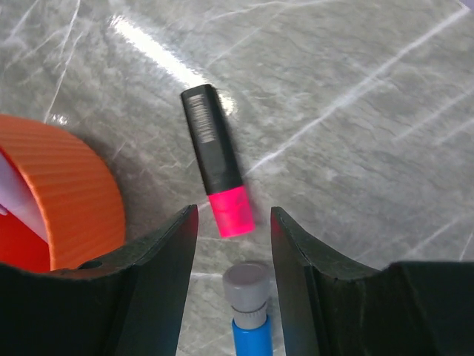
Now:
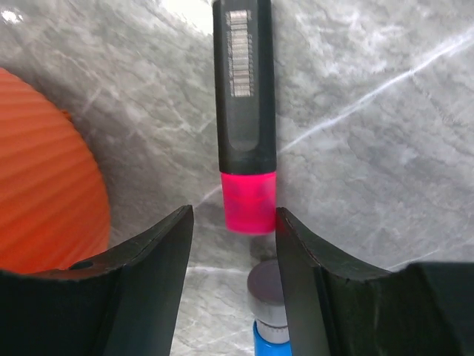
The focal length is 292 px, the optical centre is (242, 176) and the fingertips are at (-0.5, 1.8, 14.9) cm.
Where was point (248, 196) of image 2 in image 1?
[227, 207]
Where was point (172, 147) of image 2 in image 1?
[169, 178]
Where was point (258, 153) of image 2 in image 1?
[227, 175]
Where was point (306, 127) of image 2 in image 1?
[257, 159]
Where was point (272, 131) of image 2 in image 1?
[234, 162]
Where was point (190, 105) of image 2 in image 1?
[181, 150]
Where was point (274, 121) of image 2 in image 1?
[234, 155]
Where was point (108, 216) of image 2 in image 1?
[124, 233]
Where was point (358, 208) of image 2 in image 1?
[303, 217]
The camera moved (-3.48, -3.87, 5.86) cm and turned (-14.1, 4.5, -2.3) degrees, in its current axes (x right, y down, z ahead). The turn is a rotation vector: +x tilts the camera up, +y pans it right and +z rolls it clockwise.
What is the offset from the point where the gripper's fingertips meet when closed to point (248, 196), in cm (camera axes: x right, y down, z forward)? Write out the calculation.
Same point in image 1: (227, 207)
Lens distortion: small
Without the rotation = (227, 207) rotated by (14.1, -4.5, 2.3) degrees = (204, 134)
Shift in y = 134 − 196 = -62 px
Pixels from centre = 134 − 176 = -42 px
Depth = (focal length × move down − pixels from centre × move ahead) / shift = (292 × (-3.87) − (-42) × 5.86) / (-62) = (-1130.04 − (-246.12)) / (-62) = -883.92 / (-62) = 14.3 cm
Right of the camera = (x − centre x) × depth / focal length = (248 − 242) × 14.3 / 292 = 0.3 cm
Down from the camera = (y − centre y) × depth / focal length = (196 − 176) × 14.3 / 292 = 1.0 cm
From the fingertips = (right, down, depth) − fingertips = (0.3, 1.0, 14.3) − (-0.5, 1.8, 14.9) = (0.8, -0.8, -0.6) cm
Would the fingertips close on that exact spot? maybe
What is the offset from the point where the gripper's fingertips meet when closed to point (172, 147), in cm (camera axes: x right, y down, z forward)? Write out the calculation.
Same point in image 1: (169, 178)
Lens distortion: small
Without the rotation = (169, 178) rotated by (14.1, -4.5, 2.3) degrees = (143, 100)
Shift in y = 100 − 147 = -47 px
Pixels from centre = 100 − 176 = -76 px
Depth = (focal length × move down − pixels from centre × move ahead) / shift = (292 × (-3.87) − (-76) × 5.86) / (-47) = (-1130.04 − (-445.36)) / (-47) = -684.68 / (-47) = 14.6 cm
Right of the camera = (x − centre x) × depth / focal length = (172 − 242) × 14.6 / 292 = -3.5 cm
Down from the camera = (y − centre y) × depth / focal length = (147 − 176) × 14.6 / 292 = -1.4 cm
From the fingertips = (right, down, depth) − fingertips = (-3.5, -1.4, 14.6) − (-0.5, 1.8, 14.9) = (-3.0, -3.2, -0.3) cm
Would the fingertips close on that exact spot? no
